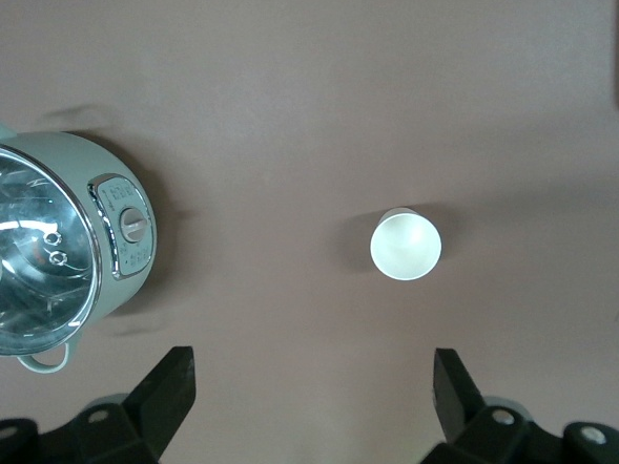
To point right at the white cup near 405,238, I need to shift 3.4 inches to the right and 0.4 inches up.
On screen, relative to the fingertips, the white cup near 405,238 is higher.
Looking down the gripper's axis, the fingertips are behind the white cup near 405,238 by 12.3 inches.
